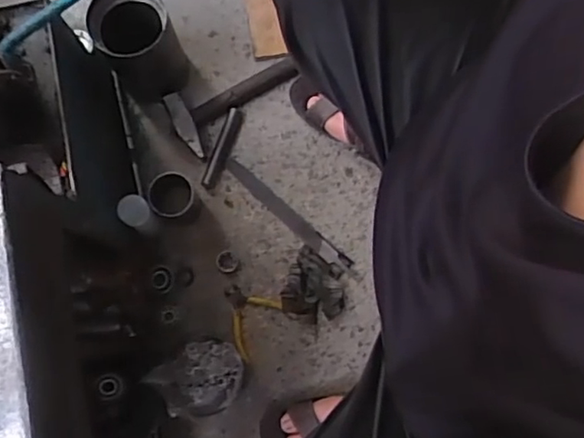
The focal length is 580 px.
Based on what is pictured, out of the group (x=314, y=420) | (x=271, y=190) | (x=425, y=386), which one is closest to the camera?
(x=425, y=386)

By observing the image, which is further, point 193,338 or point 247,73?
point 247,73

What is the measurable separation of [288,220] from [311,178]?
0.268 feet

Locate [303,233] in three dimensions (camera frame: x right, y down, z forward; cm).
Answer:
(1.9, 2.3, 95.2)

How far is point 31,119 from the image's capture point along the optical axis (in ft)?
2.37

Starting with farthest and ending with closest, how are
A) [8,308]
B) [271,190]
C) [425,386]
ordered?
[271,190], [8,308], [425,386]

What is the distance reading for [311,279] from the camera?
3.016 feet

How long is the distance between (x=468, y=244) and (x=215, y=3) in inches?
31.47

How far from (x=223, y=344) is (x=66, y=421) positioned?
24.3cm

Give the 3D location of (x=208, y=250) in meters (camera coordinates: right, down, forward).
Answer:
(-0.139, 0.053, 0.959)

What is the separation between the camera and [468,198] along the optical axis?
0.39 metres

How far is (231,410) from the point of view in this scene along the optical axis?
90.0 cm

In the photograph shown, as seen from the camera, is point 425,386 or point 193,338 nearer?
point 425,386

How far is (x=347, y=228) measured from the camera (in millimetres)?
953

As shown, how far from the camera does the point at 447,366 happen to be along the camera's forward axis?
38.4 cm

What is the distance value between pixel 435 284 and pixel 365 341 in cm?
52.1

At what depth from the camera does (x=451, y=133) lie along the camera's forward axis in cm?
41.9

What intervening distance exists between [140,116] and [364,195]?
408mm

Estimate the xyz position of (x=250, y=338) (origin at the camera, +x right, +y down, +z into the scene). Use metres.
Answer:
(-0.066, 0.192, 0.924)

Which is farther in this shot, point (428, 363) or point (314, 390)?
point (314, 390)

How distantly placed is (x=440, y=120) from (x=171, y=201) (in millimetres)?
587

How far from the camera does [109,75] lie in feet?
3.23

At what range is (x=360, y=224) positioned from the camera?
0.96m
